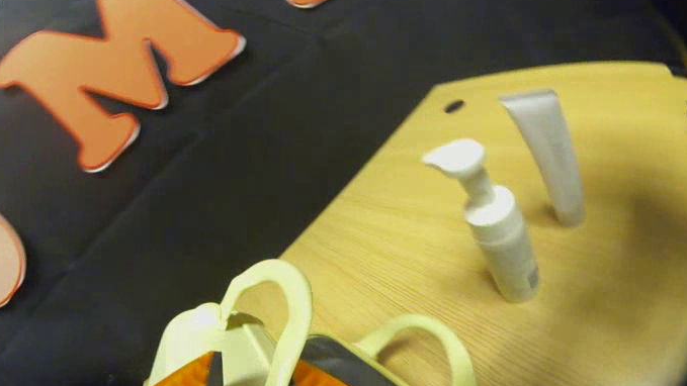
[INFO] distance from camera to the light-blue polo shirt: not in frame
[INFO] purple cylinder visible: no
